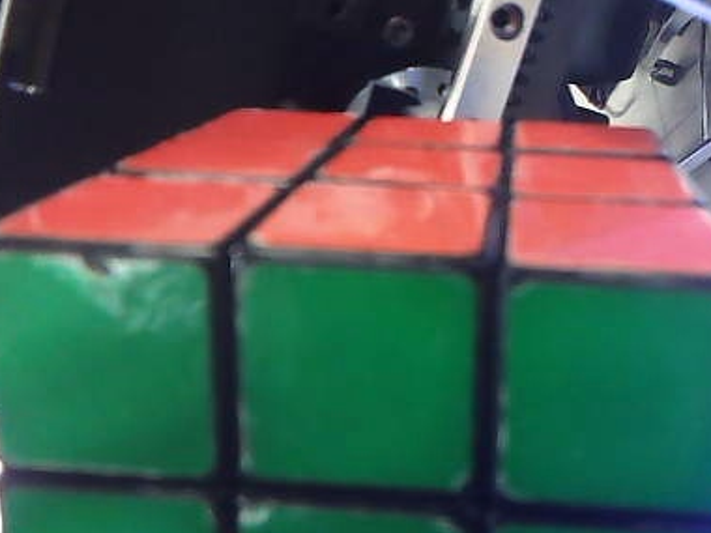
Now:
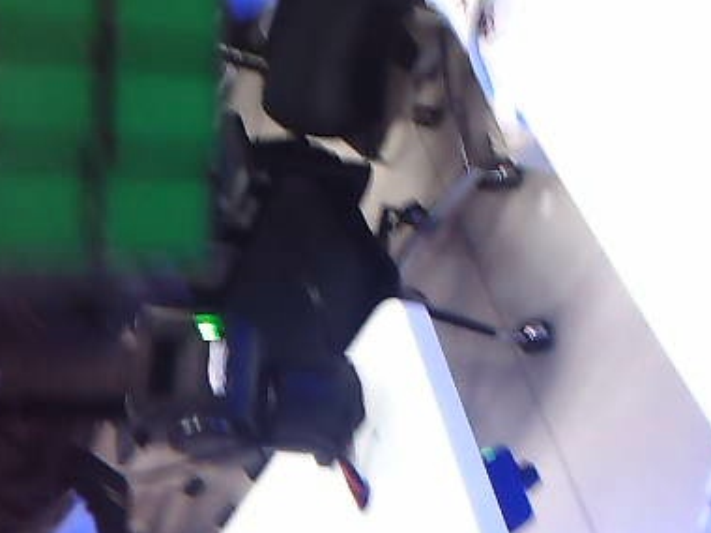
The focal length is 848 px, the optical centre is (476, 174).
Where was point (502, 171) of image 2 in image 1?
out of view
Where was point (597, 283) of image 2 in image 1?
out of view
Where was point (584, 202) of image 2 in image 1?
out of view
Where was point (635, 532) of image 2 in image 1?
out of view
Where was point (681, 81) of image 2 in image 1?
out of view
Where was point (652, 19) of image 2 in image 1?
out of view
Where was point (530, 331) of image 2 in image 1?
out of view
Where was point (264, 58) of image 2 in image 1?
out of view
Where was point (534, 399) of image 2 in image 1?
out of view
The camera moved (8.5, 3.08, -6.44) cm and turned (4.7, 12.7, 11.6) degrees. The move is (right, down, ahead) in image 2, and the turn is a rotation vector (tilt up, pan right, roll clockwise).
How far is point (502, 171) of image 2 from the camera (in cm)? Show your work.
In image 1: out of view, so can't triangulate
Estimated depth ≈ 176.2 cm
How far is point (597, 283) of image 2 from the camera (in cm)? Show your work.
In image 1: out of view, so can't triangulate
Estimated depth ≈ 151.8 cm
